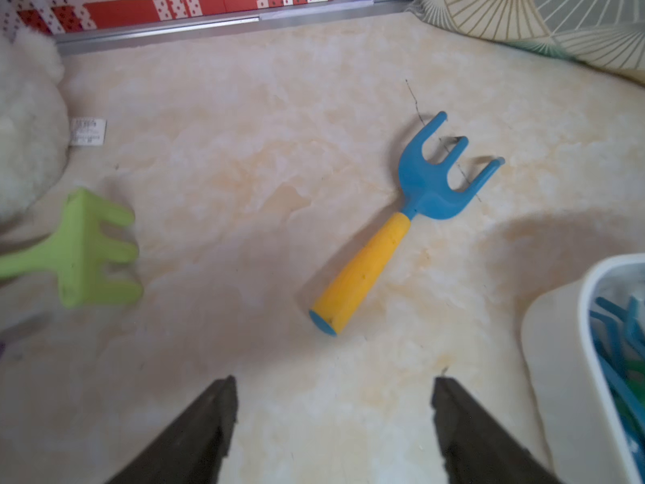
### Find a green rake. Give the pixel, then the depth in cm.
(83, 251), 17.6 centimeters

